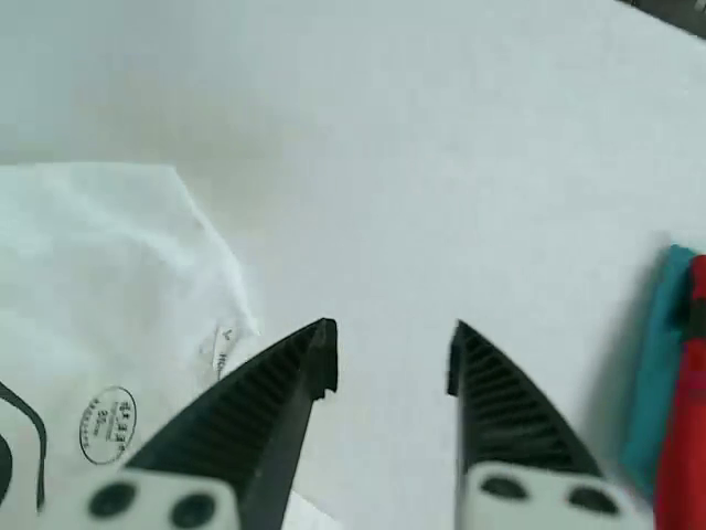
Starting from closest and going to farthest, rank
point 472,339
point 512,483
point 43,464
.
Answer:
point 512,483 → point 472,339 → point 43,464

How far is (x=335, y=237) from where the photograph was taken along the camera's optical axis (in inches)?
10.25

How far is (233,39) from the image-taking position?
0.27m

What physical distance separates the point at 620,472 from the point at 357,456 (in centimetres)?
13.5

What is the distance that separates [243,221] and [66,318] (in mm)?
98

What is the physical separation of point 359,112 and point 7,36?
190mm

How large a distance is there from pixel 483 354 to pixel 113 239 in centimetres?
20.8

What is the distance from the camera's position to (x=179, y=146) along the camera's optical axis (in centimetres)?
25.9

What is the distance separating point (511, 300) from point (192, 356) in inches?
6.54

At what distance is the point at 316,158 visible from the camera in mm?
265

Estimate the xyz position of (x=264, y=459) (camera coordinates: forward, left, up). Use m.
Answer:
(0.087, 0.017, -0.034)

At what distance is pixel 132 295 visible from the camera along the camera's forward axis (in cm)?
25.0

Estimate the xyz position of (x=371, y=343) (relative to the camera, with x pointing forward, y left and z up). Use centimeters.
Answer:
(25.5, -0.4, -4.0)

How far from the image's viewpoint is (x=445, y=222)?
0.872ft

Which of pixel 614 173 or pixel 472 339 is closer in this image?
pixel 472 339

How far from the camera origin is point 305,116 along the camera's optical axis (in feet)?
0.88

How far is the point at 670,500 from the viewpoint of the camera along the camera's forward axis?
0.21 m

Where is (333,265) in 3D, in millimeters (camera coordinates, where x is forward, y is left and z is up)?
(258, 15, 0)

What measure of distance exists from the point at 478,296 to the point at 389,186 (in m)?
0.07

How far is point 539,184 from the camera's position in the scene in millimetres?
272

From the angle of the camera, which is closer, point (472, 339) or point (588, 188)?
point (472, 339)

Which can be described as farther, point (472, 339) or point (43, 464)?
point (43, 464)

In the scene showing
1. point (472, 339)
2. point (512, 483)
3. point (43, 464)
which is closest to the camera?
point (512, 483)
